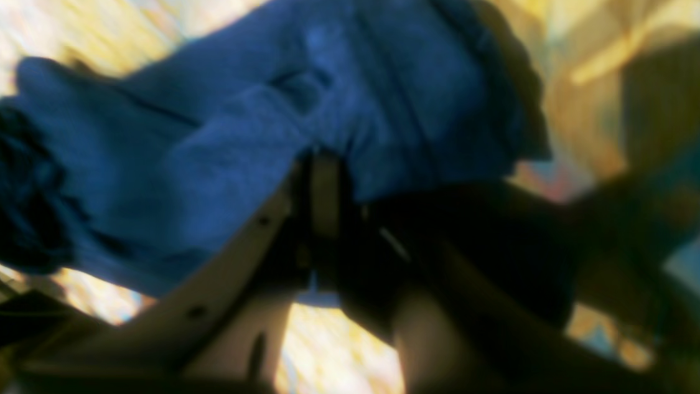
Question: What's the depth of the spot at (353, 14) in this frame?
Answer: About 10.2 cm

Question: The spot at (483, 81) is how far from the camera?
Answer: About 9.6 cm

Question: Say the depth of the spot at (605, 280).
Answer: About 11.5 cm

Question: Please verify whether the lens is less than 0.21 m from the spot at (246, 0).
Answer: Yes

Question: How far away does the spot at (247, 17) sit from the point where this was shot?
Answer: About 13.3 cm

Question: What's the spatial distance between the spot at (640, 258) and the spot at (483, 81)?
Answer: About 7.5 cm

